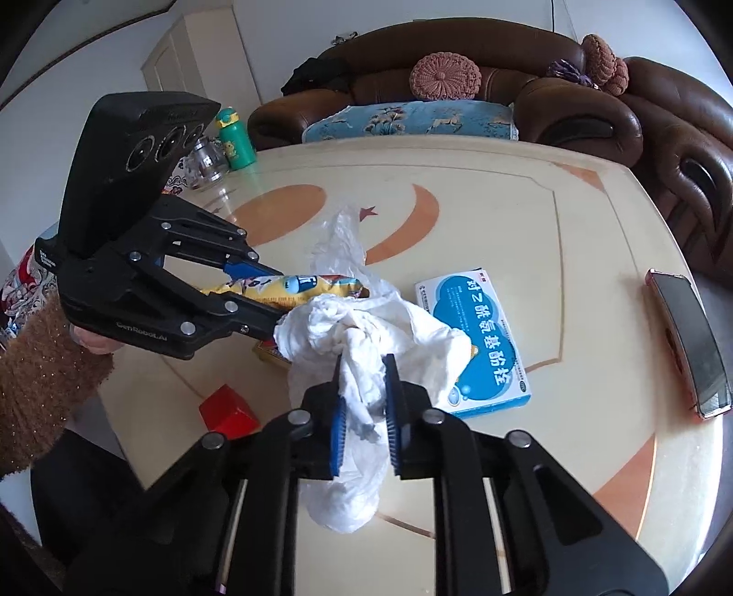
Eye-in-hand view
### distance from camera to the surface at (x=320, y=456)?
66 mm

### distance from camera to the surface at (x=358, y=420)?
100 mm

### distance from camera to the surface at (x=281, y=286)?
149 mm

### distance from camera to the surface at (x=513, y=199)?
321 mm

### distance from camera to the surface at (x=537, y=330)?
192 mm

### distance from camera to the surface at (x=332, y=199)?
411 mm

